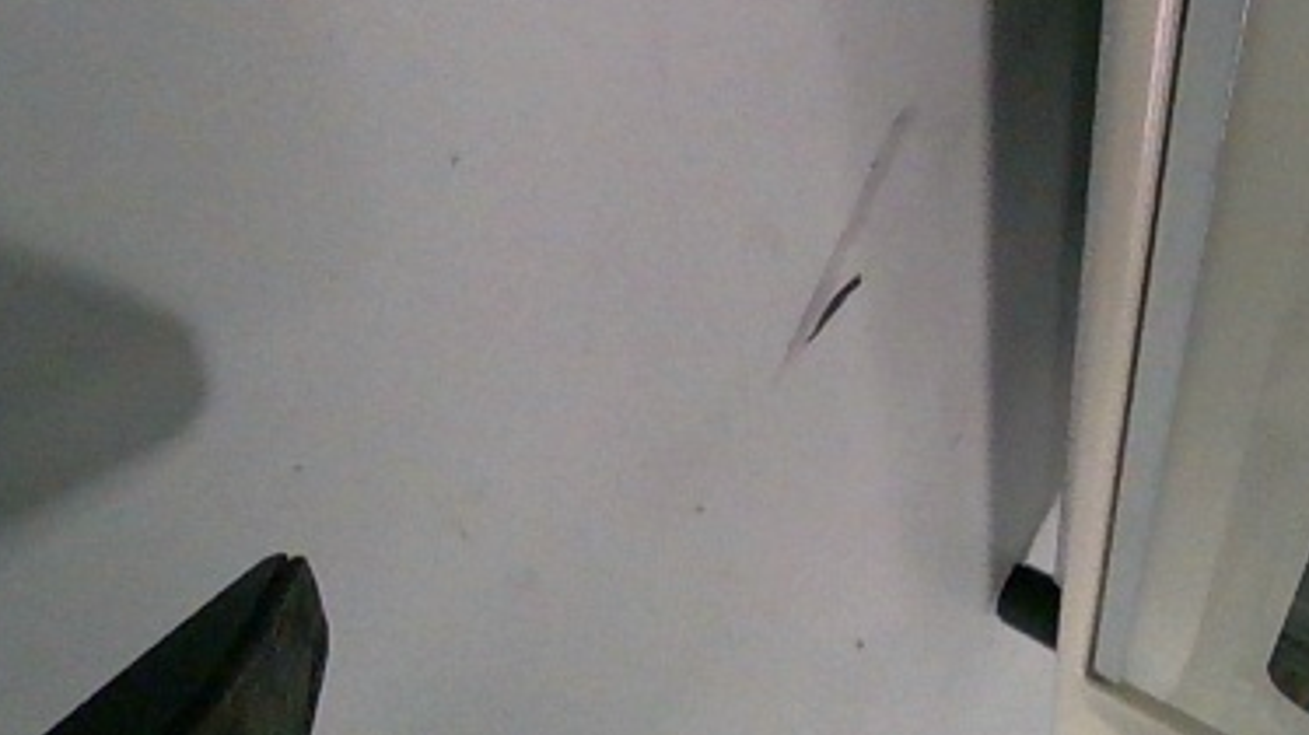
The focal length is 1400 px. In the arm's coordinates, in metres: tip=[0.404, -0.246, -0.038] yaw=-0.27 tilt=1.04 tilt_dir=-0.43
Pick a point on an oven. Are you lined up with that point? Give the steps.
Oven: pixel (1296, 117)
Where the gripper would land if lowered straight down: (406, 358)
Gap right in the image ≈ 0.095 m
Gap up in the image ≈ -0.006 m (measured parallel to the ground, though from here the point appears above the landing spot)
Image right, in the arm's axes = (cos(yaw), sin(yaw)) = (cos(-0.27), sin(-0.27)) = (0.964, -0.267)
Image up, in the arm's axes = (-sin(yaw), cos(yaw)) = (0.267, 0.964)
Move = gap right · image right + gap up · image up = 0.095 · (0.964, -0.267) + (-0.006) · (0.267, 0.964) = (0.090, -0.031) m
Target = tip + move = (0.404, -0.246) + (0.090, -0.031) = (0.494, -0.277) m
Distance to move = √(0.090² + (-0.031)²) = 0.095 m
Lined up (within 0.02 m)? 0.095 ≥ 0.02, so no
